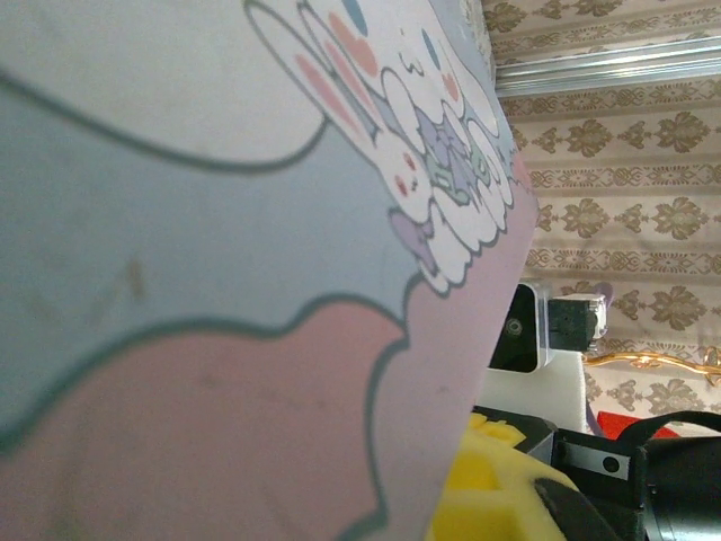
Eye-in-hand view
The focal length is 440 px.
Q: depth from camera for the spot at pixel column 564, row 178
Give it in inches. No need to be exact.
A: It's roughly 30 inches from the lens.
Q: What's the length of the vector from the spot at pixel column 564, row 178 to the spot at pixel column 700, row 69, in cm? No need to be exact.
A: Roughly 25 centimetres in a straight line.
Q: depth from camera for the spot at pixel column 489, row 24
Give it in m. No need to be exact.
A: That's 0.69 metres.
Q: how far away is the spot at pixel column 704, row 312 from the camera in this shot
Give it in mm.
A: Roughly 652 millimetres.
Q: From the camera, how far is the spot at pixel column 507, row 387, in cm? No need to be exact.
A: Its depth is about 21 centimetres.
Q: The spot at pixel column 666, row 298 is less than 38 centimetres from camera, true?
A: No
